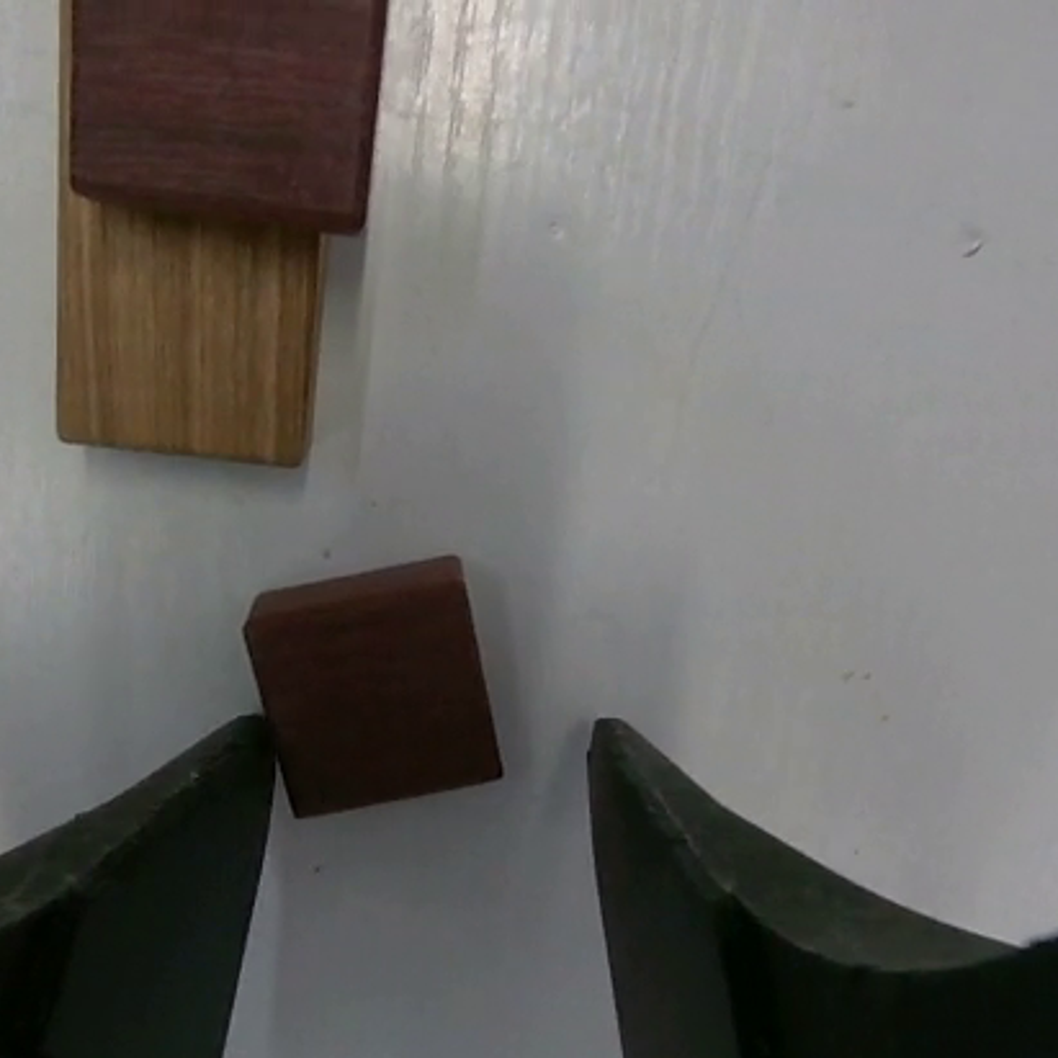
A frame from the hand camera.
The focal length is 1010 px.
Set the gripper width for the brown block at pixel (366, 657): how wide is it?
29 mm.
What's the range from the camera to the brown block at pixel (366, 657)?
134 mm.
